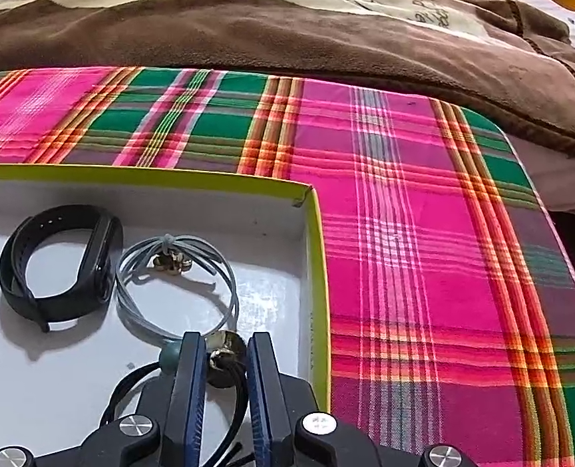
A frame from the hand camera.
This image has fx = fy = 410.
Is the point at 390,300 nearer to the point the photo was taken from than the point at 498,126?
Yep.
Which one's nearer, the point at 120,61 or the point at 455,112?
The point at 455,112.
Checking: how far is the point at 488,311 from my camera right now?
18.0cm.
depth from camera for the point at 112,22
61.6cm.
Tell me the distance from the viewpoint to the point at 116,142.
24.9cm.
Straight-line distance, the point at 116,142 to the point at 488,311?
24.2cm.
